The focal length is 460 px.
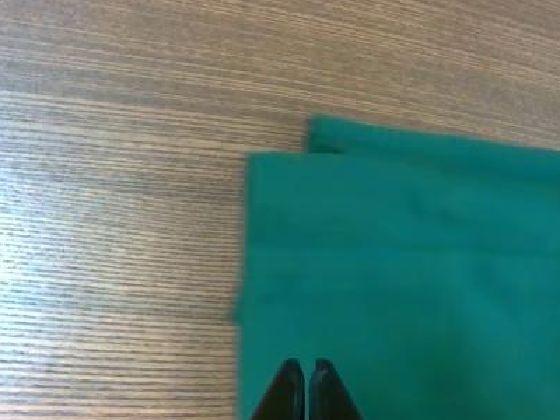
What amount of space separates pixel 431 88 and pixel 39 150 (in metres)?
0.20

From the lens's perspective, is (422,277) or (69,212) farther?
(422,277)

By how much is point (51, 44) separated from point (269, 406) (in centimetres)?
20.4

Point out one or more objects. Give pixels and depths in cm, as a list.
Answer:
- flat green cloth [494,290]: 23.1 cm

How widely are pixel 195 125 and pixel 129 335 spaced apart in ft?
0.32

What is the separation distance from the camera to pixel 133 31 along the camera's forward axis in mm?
223

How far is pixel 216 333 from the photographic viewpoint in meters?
0.20

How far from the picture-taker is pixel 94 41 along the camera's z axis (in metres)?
0.22

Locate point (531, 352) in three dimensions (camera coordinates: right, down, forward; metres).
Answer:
(0.132, 0.074, 0.226)

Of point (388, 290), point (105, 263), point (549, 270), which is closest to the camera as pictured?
point (105, 263)

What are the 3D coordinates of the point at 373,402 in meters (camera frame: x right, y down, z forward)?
(0.043, 0.088, 0.203)

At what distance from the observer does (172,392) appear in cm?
18.6

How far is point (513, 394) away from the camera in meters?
0.22

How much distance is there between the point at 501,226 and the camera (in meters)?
0.24

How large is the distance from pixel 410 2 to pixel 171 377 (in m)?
0.24

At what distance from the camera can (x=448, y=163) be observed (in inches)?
9.54

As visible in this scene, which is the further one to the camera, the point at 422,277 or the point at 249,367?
the point at 422,277

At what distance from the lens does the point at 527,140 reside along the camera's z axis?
0.26 metres
